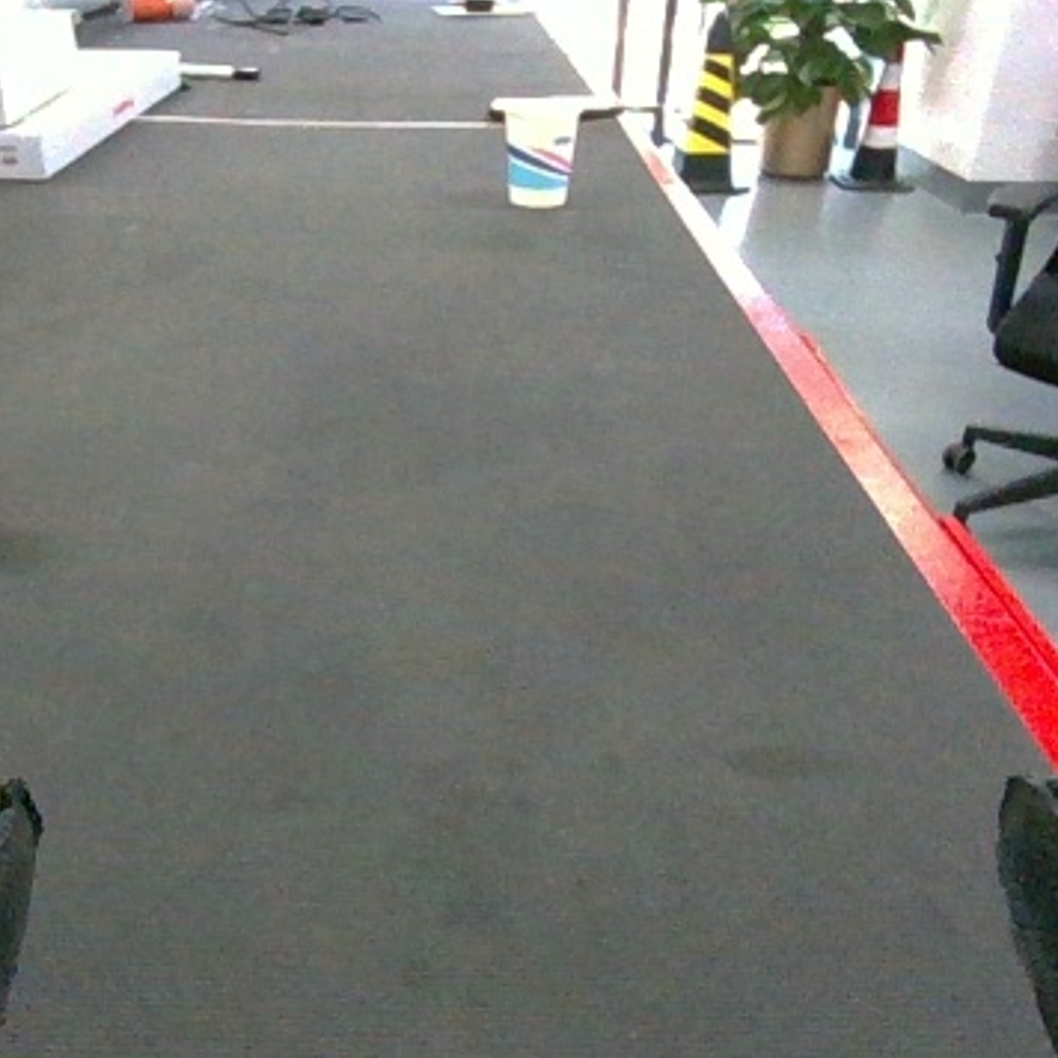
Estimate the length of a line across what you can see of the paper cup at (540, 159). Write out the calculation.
Real size: about 9.1 cm
Edge pixels: (540, 102), (540, 206)
Size in the image = 206 - 102 = 104 px
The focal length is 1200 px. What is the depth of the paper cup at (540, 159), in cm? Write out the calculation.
Distance = focal length * real size / size in the image = 1200 * 9.1 / 104 = 105.0 cm
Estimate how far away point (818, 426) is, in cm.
71.2
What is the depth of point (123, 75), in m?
1.418
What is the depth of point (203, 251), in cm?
97.9
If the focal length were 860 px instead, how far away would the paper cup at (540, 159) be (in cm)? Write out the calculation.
Distance = focal length * real size / size in the image = 860 * 9.1 / 104 = 75.2 cm
